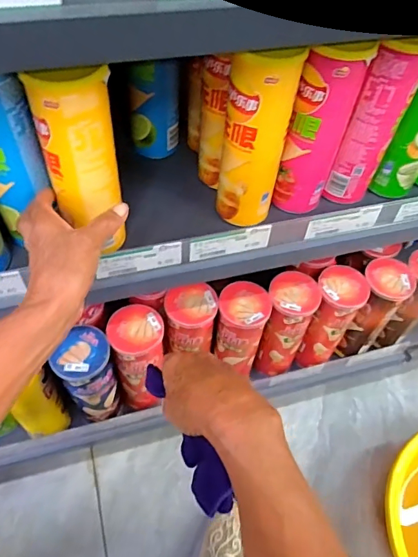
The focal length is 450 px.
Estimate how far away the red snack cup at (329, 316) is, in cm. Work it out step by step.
Opposite edges: (348, 266), (320, 364)
Actual size ≈ 15.7 cm
Size in pixels = √((348 − 320)² + (364 − 266)²) = 102 px
Depth = focal length × actual size ÷ size in pixels = 450 × 15.7 ÷ 102 = 69.3 cm
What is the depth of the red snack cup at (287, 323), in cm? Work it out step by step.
Opposite edges: (295, 271), (276, 375)
Actual size ≈ 16.1 cm
Size in pixels = √((295 − 276)² + (375 − 271)²) = 106 px
Depth = focal length × actual size ÷ size in pixels = 450 × 16.1 ÷ 106 = 68.3 cm
